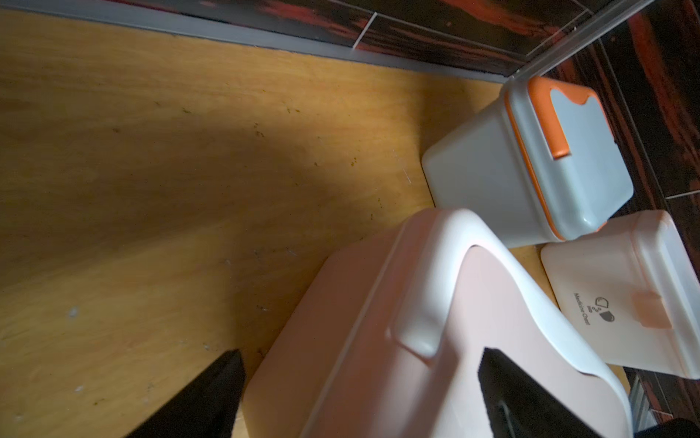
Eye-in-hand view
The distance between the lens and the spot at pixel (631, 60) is 47.9 cm.
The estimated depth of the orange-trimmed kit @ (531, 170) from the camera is 23.7 cm.
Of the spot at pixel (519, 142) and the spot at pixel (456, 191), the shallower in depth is the spot at pixel (519, 142).
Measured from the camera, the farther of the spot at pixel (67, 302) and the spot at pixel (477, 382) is the spot at pixel (67, 302).
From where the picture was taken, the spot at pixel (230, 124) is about 23.6 cm away.
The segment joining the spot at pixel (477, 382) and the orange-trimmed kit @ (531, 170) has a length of 21.4 cm.
